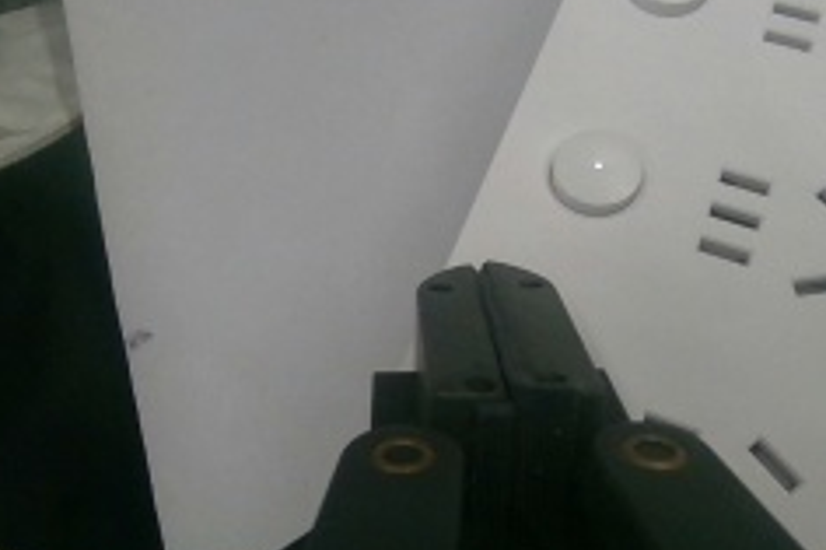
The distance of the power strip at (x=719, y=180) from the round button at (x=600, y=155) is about 1.9 centimetres.
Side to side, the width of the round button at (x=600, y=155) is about 1.4 centimetres.
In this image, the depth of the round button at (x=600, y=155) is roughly 12.3 centimetres.
